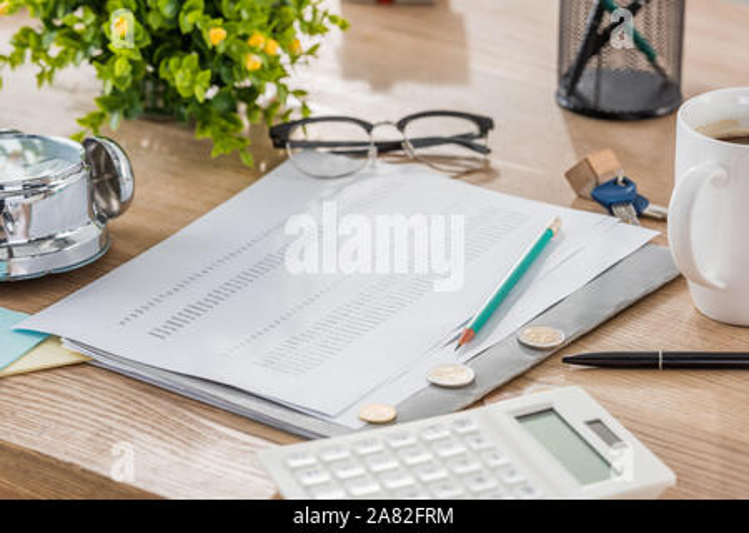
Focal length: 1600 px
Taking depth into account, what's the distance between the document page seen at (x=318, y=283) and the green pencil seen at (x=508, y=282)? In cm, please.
10.3 cm
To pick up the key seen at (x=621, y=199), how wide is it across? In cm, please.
2.2 cm
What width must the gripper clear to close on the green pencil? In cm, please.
0.6 cm
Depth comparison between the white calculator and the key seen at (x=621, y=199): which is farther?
the key
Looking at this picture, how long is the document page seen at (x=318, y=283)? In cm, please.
32.1 cm
